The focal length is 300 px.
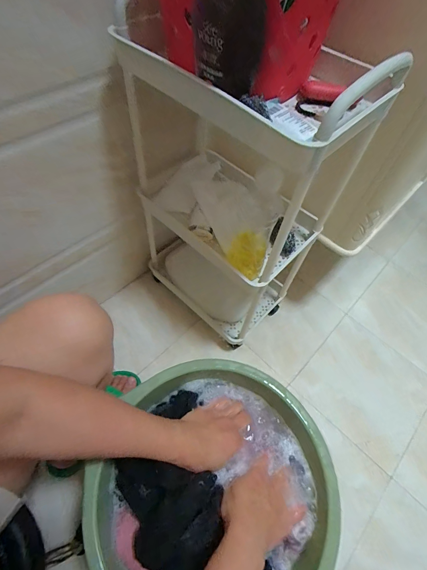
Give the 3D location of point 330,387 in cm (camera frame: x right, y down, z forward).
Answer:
(31.0, 27.2, 79.1)

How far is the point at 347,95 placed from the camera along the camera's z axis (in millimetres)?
285

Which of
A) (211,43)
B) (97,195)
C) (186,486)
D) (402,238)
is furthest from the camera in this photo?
(402,238)

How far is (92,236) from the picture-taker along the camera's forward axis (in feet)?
2.207

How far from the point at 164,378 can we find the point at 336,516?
285mm

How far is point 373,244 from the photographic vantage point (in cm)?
102.4

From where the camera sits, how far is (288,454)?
0.445 meters

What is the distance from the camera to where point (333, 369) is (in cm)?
81.7

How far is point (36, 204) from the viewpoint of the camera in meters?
0.532

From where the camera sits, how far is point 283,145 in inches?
12.78

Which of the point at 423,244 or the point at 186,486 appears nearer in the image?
the point at 186,486

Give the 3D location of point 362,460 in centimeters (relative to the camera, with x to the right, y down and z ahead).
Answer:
(35.5, 41.8, 71.2)

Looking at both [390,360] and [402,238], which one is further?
[402,238]

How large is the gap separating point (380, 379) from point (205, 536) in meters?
0.642

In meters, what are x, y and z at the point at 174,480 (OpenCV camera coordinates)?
(-0.050, 0.251, 0.385)

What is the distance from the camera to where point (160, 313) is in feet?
2.824

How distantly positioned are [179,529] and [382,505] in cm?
55.0

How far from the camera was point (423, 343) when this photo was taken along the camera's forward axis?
2.874 ft

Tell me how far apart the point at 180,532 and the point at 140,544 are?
0.049 meters

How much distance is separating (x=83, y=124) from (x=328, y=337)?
2.556 feet

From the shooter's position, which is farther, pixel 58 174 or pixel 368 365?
pixel 368 365

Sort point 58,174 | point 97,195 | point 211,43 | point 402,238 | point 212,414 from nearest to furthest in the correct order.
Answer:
1. point 211,43
2. point 212,414
3. point 58,174
4. point 97,195
5. point 402,238

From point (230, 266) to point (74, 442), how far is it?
37.8 centimetres
